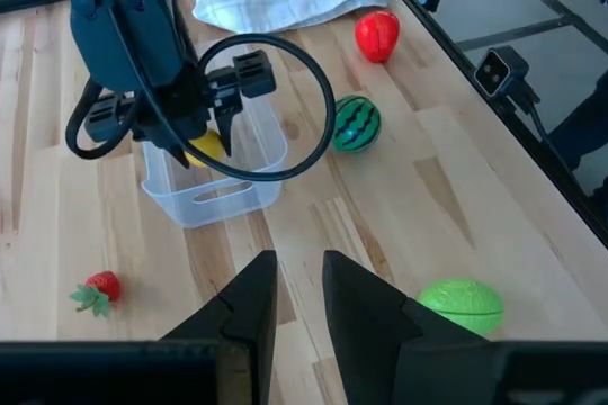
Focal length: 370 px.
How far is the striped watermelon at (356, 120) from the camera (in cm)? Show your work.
True size ≈ 6.0 cm
Edges: (356, 96), (356, 151)
Apparent size = 151 − 96 = 55 px
Depth = focal length × true size ÷ apparent size = 370 × 6.0 ÷ 55 = 40.4 cm
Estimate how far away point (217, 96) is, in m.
0.289
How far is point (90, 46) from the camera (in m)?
0.225
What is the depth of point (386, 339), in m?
0.063
